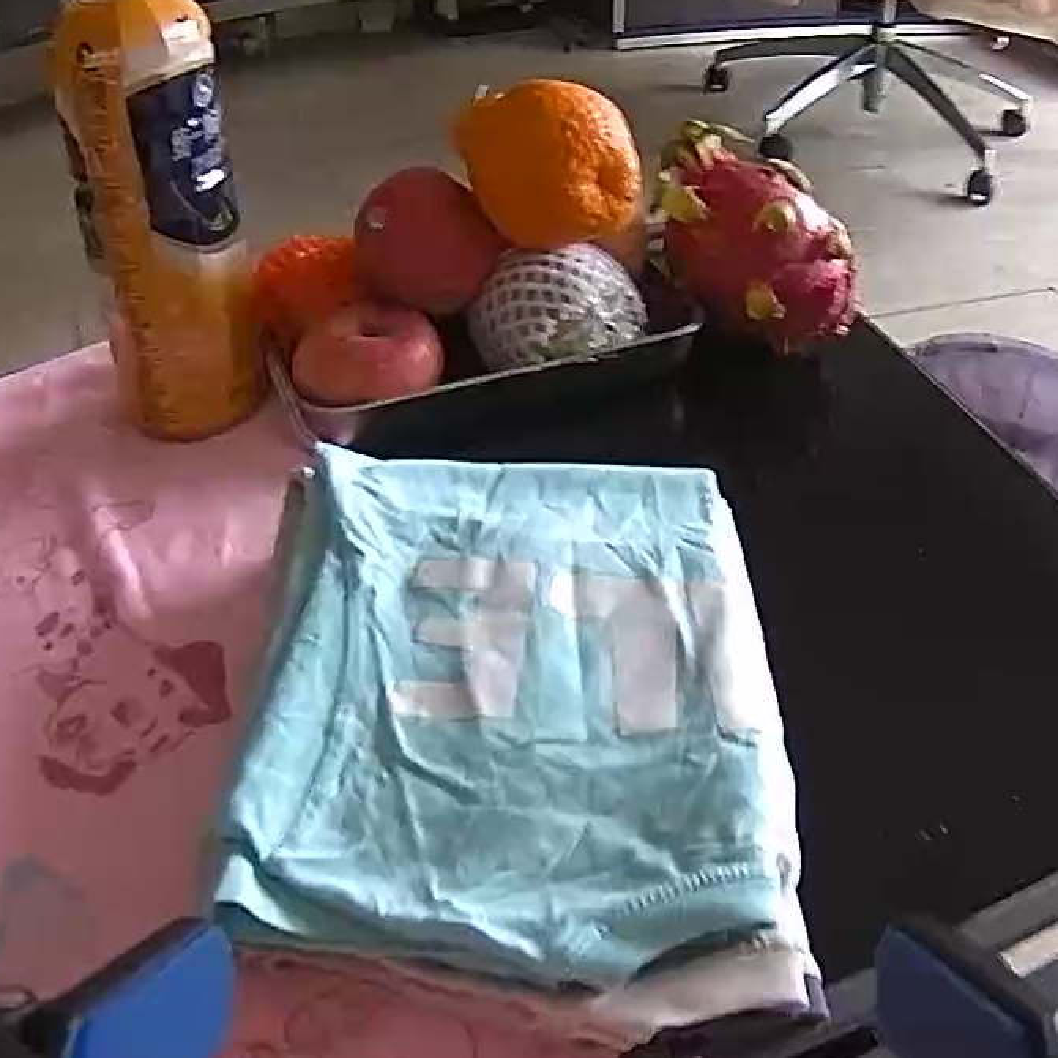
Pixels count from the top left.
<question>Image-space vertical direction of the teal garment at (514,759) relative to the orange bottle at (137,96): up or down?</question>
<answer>down</answer>
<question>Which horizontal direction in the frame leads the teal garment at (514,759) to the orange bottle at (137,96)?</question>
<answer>left</answer>
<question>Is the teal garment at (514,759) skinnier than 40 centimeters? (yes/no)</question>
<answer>yes</answer>
